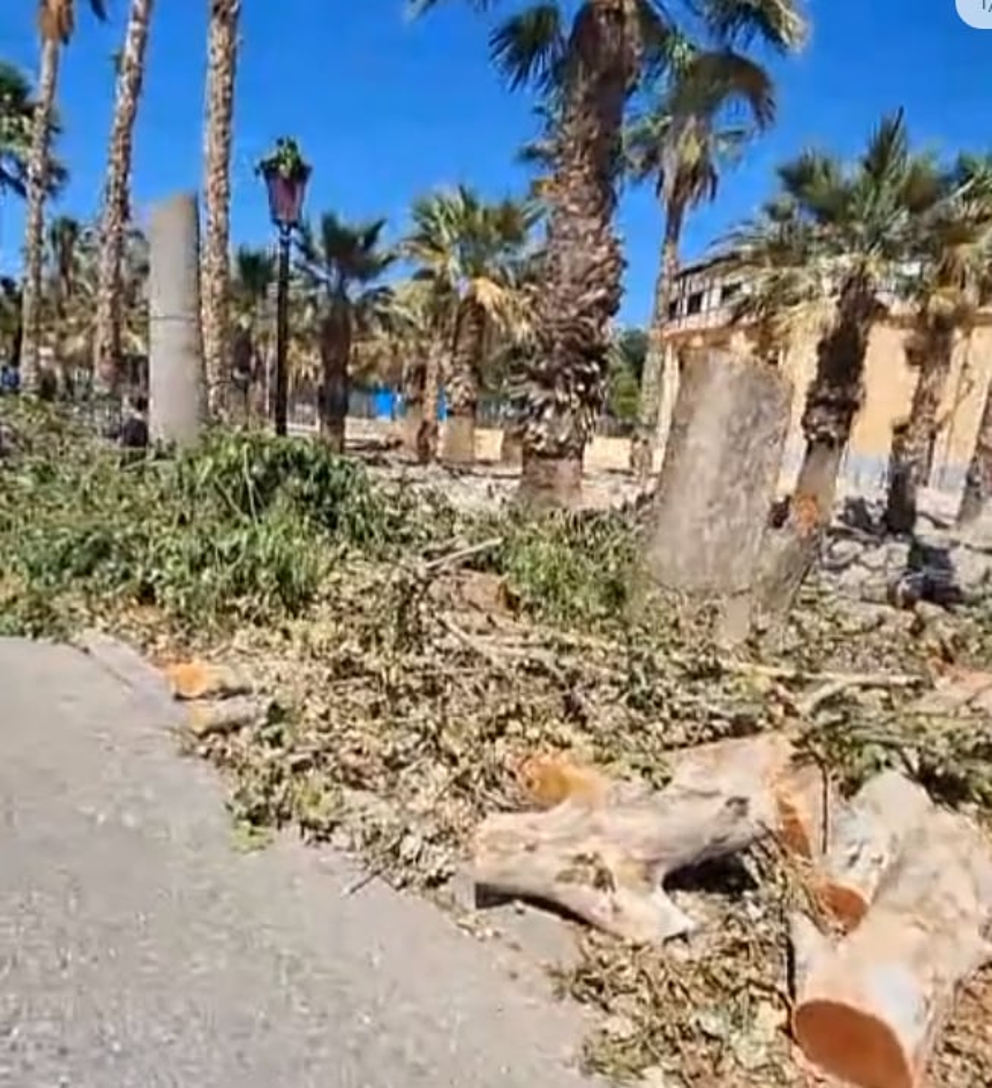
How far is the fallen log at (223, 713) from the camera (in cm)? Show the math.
Endpoints: (186, 722), (270, 707)
Real size ≈ 36.7 cm
Size in the image = √((270 − 186)² + (722 − 707)²) = 85 px
Focal length ≈ 1190 px
Distance from the camera = focal length × real size ÷ size in the image = 1190 × 36.7 ÷ 85 = 513.8 cm
